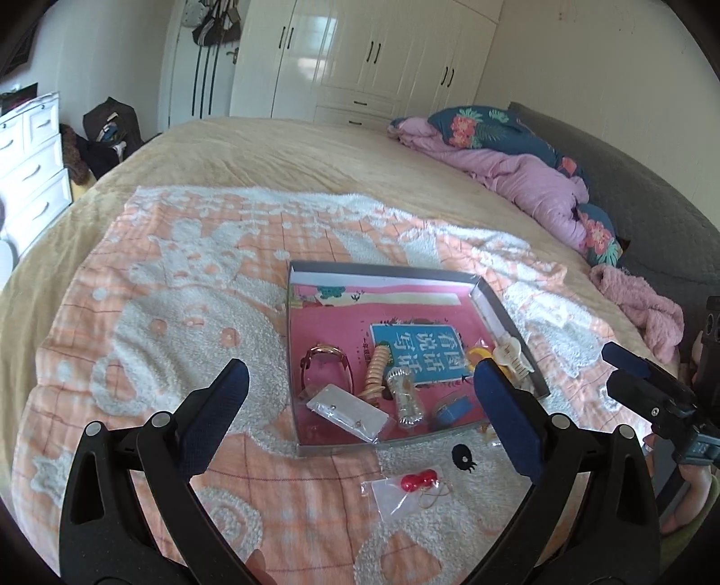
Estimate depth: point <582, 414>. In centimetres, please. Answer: The depth of point <582, 414> is 28.0 cm.
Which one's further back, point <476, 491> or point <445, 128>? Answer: When point <476, 491> and point <445, 128> are compared by camera distance, the farther is point <445, 128>.
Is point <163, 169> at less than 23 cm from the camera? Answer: no
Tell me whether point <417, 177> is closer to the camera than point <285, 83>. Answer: yes
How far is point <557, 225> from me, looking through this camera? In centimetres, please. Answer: The camera depth at point <557, 225> is 89.2 cm.
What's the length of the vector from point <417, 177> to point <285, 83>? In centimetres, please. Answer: Point <417, 177> and point <285, 83> are 188.4 cm apart.
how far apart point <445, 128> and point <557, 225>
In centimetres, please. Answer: The distance separating point <445, 128> and point <557, 225> is roughly 71.3 cm.
